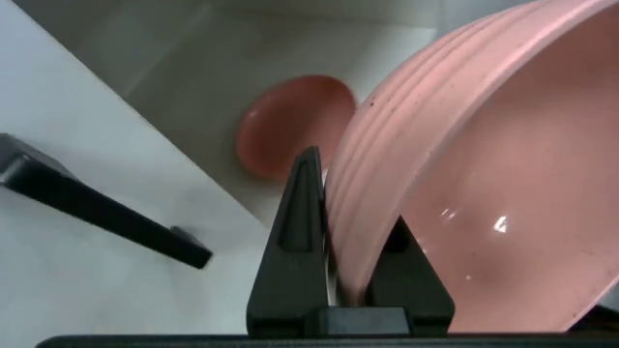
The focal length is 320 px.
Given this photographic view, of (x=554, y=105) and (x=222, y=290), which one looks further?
(x=222, y=290)

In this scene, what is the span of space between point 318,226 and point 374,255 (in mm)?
19

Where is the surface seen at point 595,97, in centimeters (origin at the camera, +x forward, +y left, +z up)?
(11.8, -10.6, 3.1)

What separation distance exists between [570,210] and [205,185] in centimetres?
17.7

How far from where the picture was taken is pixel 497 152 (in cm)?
14.3

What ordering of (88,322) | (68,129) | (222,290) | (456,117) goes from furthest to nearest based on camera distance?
(222,290)
(88,322)
(68,129)
(456,117)

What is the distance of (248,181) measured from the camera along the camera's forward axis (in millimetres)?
418

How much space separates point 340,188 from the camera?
0.085 m

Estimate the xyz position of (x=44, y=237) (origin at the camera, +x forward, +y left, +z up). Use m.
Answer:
(0.116, 0.098, -0.021)

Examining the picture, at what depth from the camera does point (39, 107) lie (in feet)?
0.341

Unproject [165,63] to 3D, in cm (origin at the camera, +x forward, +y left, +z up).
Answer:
(60.8, 27.7, 22.4)

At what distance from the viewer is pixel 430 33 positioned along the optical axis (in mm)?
432

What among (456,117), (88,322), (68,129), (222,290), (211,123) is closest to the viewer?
(456,117)

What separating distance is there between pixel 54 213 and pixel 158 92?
511 mm

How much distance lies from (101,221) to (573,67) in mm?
178

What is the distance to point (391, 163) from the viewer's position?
0.228 ft

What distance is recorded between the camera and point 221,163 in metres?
0.446

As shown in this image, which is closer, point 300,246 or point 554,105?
point 300,246

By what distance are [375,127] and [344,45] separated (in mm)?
464

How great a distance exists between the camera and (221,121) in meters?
0.488

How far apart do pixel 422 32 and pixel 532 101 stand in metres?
0.361

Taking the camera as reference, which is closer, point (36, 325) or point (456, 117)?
point (456, 117)

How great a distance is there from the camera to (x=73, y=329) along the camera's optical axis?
0.135 metres
